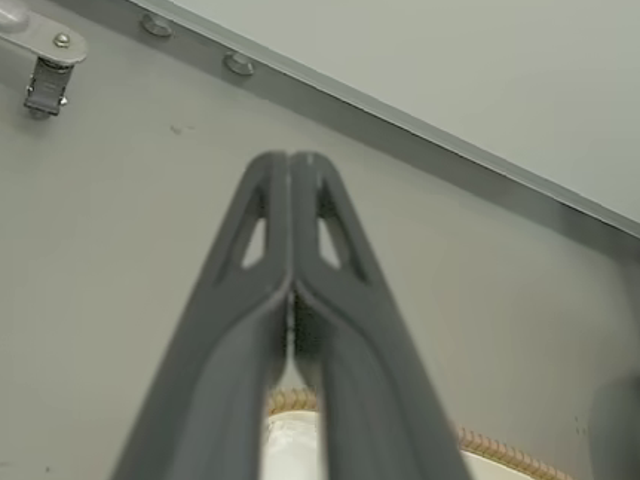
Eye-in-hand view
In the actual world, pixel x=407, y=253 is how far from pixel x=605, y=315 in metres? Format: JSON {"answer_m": 0.256}
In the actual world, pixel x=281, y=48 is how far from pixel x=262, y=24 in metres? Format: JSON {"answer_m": 0.034}
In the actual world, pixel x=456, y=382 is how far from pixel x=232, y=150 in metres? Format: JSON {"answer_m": 0.282}
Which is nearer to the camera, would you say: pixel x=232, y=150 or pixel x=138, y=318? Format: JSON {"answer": "pixel x=138, y=318"}
